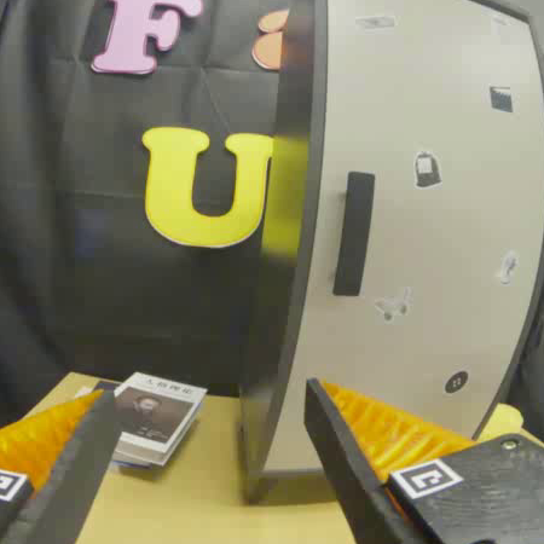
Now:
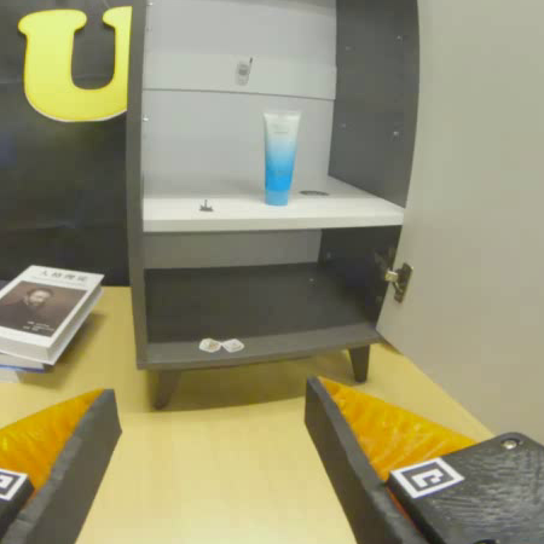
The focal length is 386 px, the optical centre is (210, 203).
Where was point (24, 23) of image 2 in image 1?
[148, 137]
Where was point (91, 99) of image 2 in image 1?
[208, 226]
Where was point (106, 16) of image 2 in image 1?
[229, 142]
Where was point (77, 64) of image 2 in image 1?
[198, 188]
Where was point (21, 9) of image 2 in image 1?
[145, 119]
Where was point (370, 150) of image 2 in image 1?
hidden
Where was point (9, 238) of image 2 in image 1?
[113, 343]
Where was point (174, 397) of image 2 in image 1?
[270, 493]
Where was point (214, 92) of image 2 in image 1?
hidden
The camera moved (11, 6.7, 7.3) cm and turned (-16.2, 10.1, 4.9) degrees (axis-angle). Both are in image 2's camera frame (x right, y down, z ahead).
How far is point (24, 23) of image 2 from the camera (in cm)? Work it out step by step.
Same point in image 1: (148, 137)
Lens distortion: too large to triangulate
Estimated depth ≈ 80.3 cm
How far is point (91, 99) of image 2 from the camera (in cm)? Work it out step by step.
Same point in image 1: (208, 226)
Lens distortion: too large to triangulate
Estimated depth ≈ 88.9 cm
